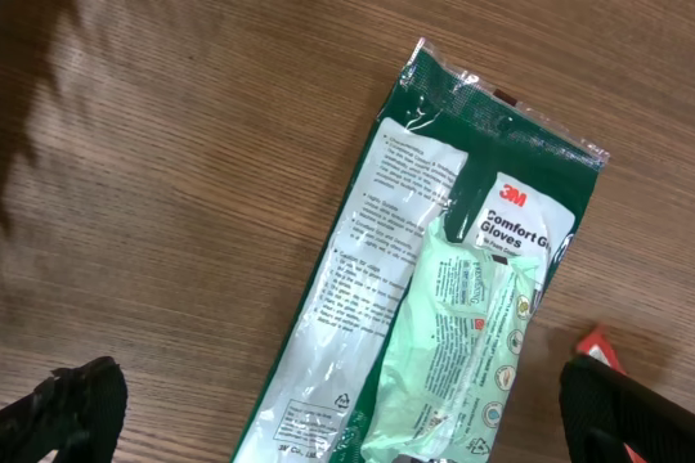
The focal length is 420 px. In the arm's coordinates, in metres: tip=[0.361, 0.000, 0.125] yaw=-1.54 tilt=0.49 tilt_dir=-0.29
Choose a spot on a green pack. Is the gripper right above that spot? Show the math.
Green pack: at (469, 161)
Spot straight below the gripper: (303, 299)
Error right in the image ≈ 0.091 m
Error up in the image ≈ 0.075 m
Image right, in the arm's axes = (cos(yaw), sin(yaw)) = (cos(-1.54), sin(-1.54)) = (0.031, -1.000)
Image up, in the arm's axes = (-sin(yaw), cos(yaw)) = (1.000, 0.031)
Move = error right × image right + error up × image up = 0.091 × (0.031, -1.000) + 0.075 × (1.000, 0.031) = (0.078, -0.089) m
New position = tip + move = (0.361, 0.000) + (0.078, -0.089) = (0.439, -0.089) m
Distance to move = √(0.078² + (-0.089)²) = 0.118 m
Lined up (within 0.02 m)? 0.118 ≥ 0.02, so no
